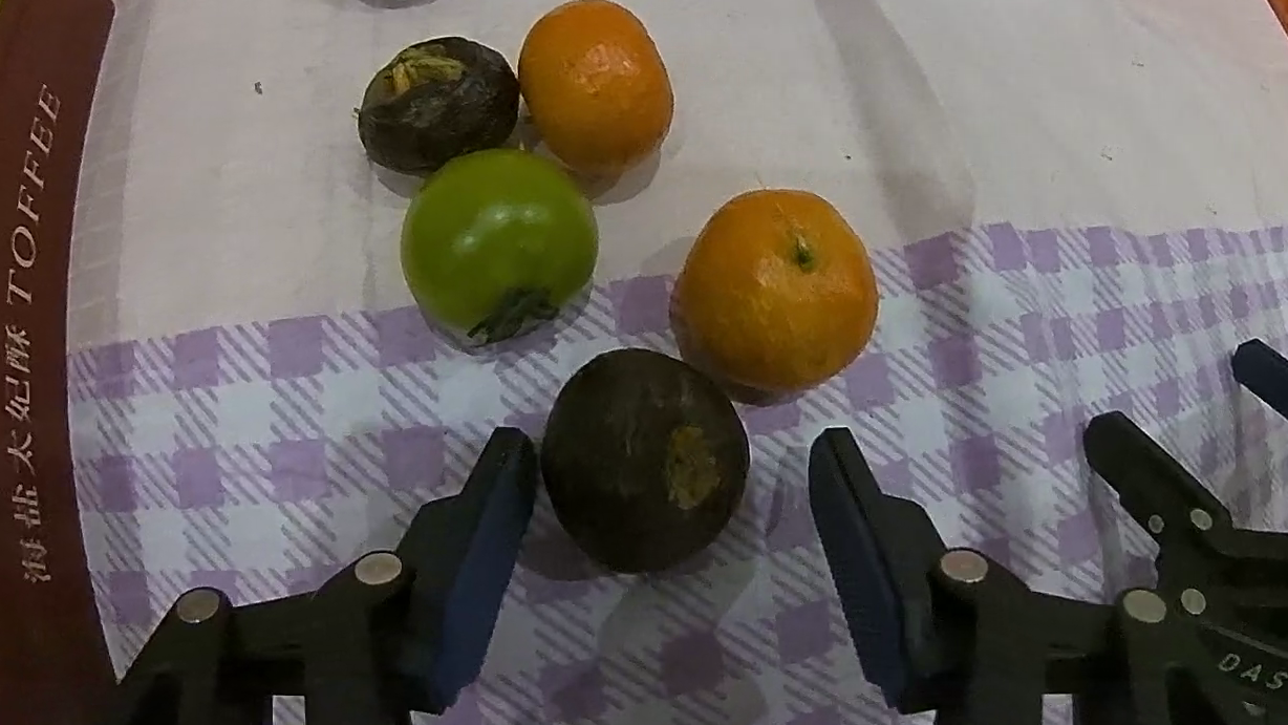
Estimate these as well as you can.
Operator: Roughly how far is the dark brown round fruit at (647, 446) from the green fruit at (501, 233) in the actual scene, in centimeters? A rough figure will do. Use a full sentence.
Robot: Taking depth into account, the dark brown round fruit at (647, 446) and the green fruit at (501, 233) are 4 cm apart.
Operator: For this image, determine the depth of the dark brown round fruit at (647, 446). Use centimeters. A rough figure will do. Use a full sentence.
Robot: The camera is separated from the dark brown round fruit at (647, 446) by 10 cm.
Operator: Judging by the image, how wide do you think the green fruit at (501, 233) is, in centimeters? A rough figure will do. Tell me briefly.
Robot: For the green fruit at (501, 233), the width is 4 cm.
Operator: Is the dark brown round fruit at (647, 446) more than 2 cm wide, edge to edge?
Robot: Yes
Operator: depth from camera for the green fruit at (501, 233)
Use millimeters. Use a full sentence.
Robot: From the lens, the green fruit at (501, 233) is about 105 mm away.
